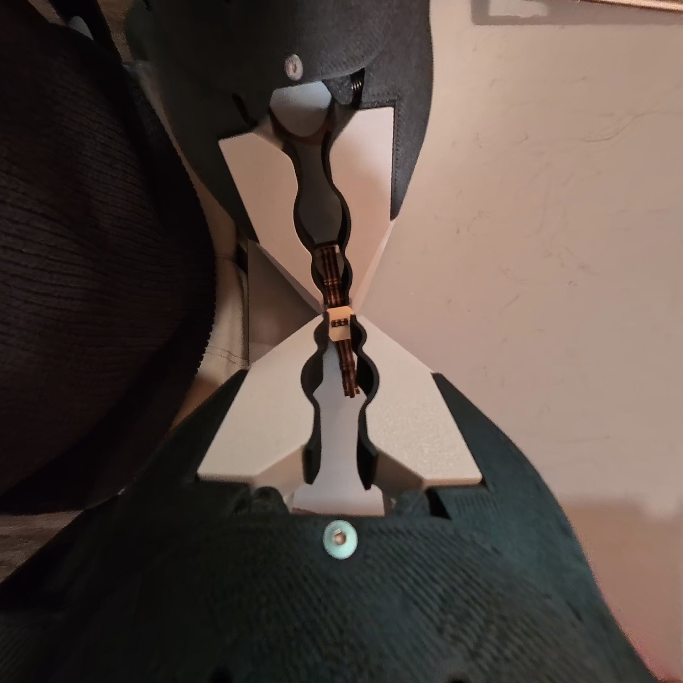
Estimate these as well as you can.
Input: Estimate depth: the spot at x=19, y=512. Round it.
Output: Depth: 23 centimetres.
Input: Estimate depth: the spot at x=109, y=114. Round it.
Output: Depth: 18 centimetres.
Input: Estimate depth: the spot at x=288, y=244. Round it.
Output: Depth: 13 centimetres.
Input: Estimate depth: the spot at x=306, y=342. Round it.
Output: Depth: 11 centimetres.
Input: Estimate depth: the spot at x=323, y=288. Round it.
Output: Depth: 16 centimetres.
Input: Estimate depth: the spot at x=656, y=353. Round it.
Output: Depth: 20 centimetres.
